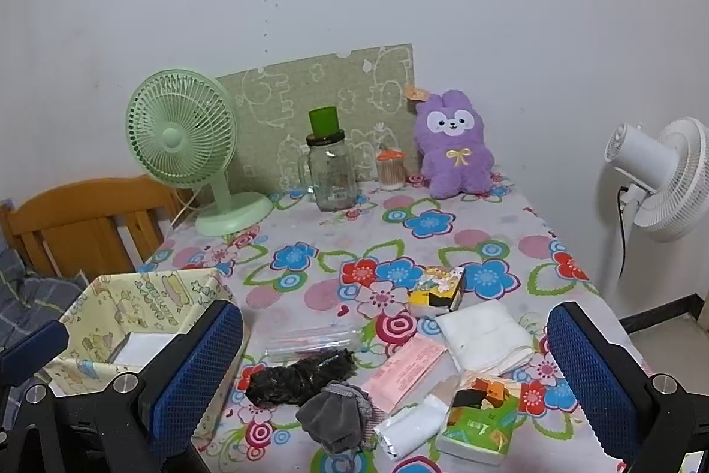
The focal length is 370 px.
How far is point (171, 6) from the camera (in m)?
0.64
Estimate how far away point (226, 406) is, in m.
0.29
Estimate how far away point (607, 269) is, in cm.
95.8
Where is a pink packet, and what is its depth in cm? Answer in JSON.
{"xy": [415, 358], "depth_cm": 33.0}
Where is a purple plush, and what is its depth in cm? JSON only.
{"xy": [448, 130], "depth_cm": 67.7}
